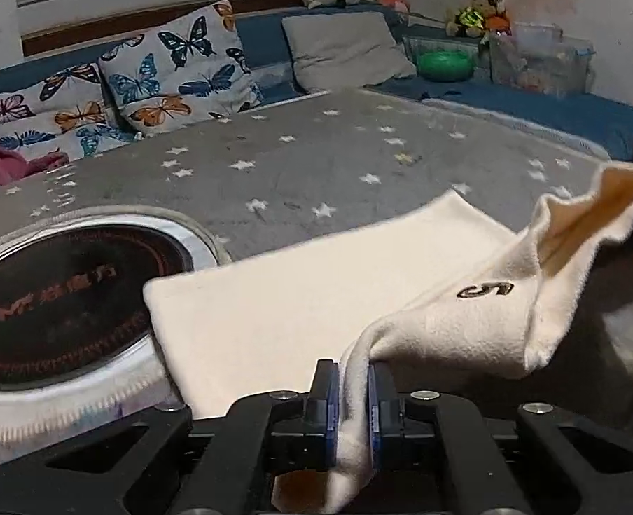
Operator: Compute the depth of the round black hotplate at pixel (59,306) in camera coordinates.
Robot: The round black hotplate at pixel (59,306) is at a depth of 0.373m.
Operator: How far does the grey star-patterned table at pixel (279,160) lie from the point of view of this shot?
Robot: In camera coordinates, the grey star-patterned table at pixel (279,160) has a depth of 0.601m.
Operator: Would you say the cream garment at pixel (321,306) lies more than 0.72m from where the camera is? (yes/no)
Robot: No
